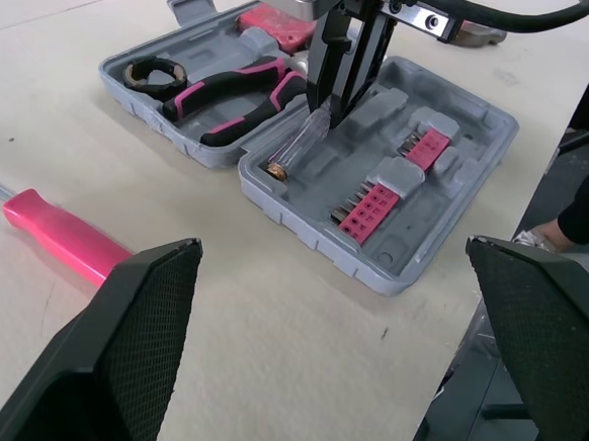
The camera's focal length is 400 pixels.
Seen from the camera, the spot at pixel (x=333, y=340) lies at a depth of 197 mm.
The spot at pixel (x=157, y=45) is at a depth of 294 mm.
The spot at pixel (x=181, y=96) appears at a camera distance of 253 mm.
